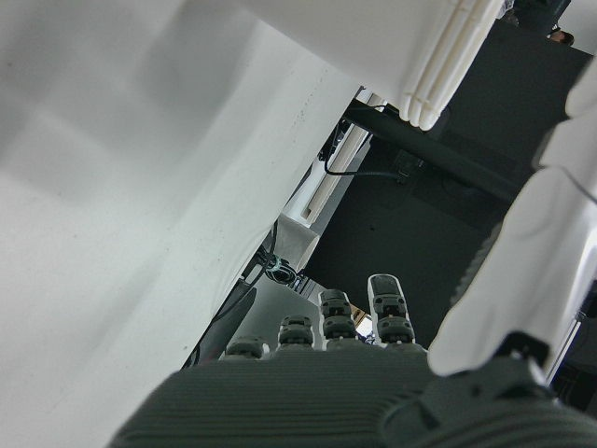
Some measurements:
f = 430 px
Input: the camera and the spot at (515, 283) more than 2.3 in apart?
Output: yes
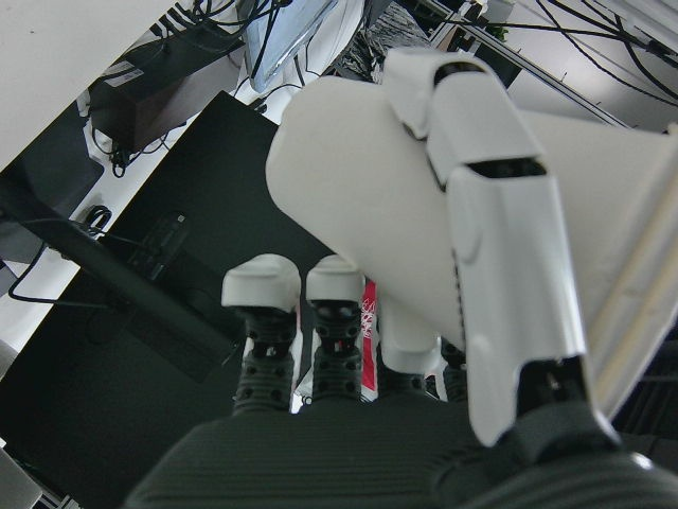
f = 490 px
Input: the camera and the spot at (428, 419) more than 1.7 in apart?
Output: yes
